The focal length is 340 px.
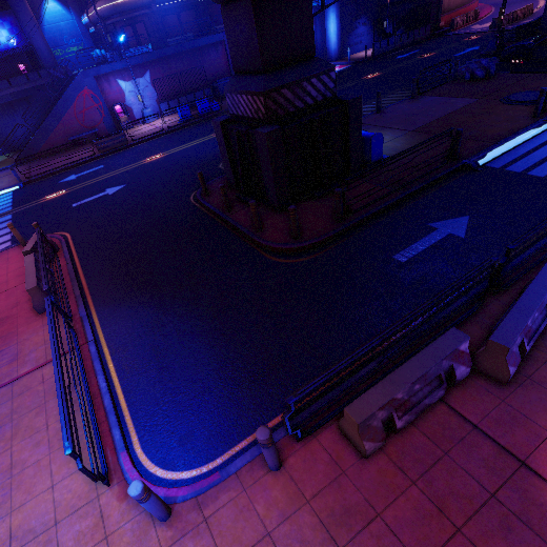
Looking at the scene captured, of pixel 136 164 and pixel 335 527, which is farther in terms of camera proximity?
pixel 136 164

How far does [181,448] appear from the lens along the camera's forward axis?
5.95m

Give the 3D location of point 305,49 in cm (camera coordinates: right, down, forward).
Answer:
(101, -722, 1150)

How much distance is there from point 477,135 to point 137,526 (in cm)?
1703

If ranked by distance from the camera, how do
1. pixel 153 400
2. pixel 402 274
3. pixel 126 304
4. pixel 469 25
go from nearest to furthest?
pixel 153 400, pixel 402 274, pixel 126 304, pixel 469 25

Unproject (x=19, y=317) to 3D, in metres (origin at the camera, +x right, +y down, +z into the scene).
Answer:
(-7.75, 1.35, 9.87)

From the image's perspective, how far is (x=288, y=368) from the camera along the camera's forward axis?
23.0 ft

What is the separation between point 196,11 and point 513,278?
39878 mm

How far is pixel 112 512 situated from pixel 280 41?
41.9 feet

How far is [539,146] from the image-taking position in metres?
13.1

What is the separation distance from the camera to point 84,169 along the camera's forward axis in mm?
22546

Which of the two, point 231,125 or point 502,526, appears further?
point 231,125

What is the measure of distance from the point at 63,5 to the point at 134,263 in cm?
4426

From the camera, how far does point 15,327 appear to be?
9.49m

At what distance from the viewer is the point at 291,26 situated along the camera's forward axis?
10943 mm

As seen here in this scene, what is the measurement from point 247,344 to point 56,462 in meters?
4.33

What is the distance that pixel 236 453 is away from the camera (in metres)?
5.72

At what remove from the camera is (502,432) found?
5170 mm

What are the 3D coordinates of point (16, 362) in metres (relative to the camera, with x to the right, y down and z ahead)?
(-6.64, 2.31, 8.28)

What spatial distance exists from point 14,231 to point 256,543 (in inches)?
585

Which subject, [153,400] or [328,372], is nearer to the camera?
[328,372]

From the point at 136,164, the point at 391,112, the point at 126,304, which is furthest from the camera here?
the point at 136,164

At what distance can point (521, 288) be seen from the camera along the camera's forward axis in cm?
745
